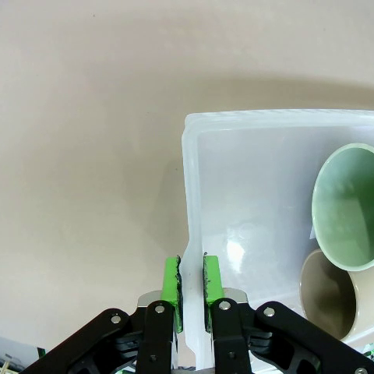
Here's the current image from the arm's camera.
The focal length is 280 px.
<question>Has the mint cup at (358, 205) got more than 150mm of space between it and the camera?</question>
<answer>yes</answer>
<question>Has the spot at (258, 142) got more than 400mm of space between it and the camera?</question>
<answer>no</answer>
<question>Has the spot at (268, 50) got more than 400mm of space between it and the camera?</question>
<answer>no</answer>
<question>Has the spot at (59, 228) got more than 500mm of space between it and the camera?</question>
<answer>no</answer>
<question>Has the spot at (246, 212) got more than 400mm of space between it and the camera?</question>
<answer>no</answer>
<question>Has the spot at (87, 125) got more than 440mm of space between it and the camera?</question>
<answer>no</answer>
